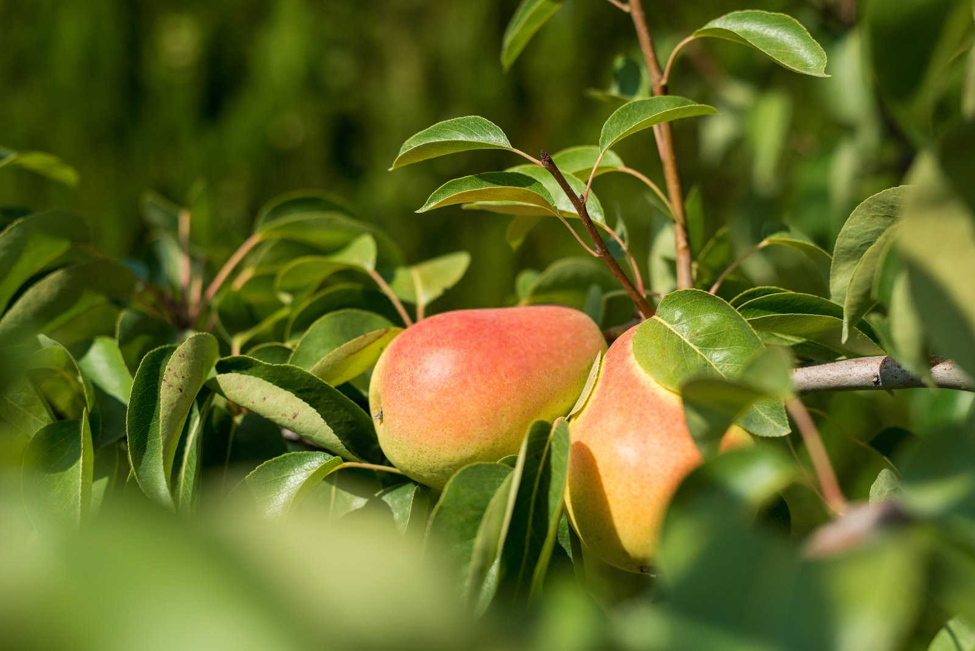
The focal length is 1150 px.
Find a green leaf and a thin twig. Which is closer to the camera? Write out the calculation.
Green leaf: pixel (535, 509), depth: about 38.6 cm
Thin twig: pixel (597, 239), depth: about 43.3 cm
Compare the depths: 38.6 < 43.3
Closer to the camera: green leaf
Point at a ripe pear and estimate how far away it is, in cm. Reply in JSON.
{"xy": [628, 459], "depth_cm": 40.6}
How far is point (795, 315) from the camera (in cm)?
43.9
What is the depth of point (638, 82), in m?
0.571
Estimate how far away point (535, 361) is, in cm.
45.7
